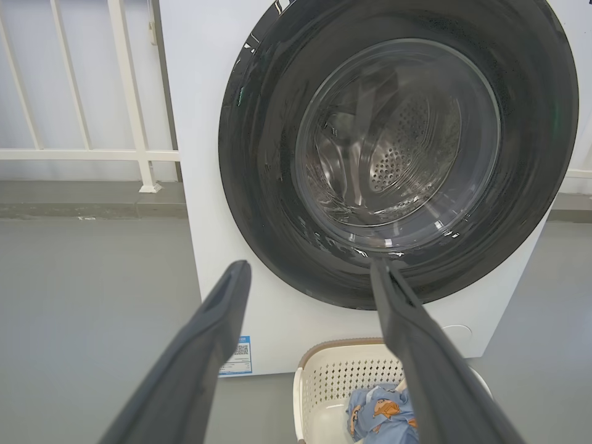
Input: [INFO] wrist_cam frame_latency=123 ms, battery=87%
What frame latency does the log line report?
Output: The log line reports a frame latency of 123 ms.
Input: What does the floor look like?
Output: Plain, smooth and grey
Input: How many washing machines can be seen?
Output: One washing machine
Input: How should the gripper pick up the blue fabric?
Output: Pinch a loose fold of it gently and lift slowly so that it doesn't snag.
Input: Tell me which of point (485, 349) and the basket seen at (326, 375) is more distant from the lens.
Output: point (485, 349)
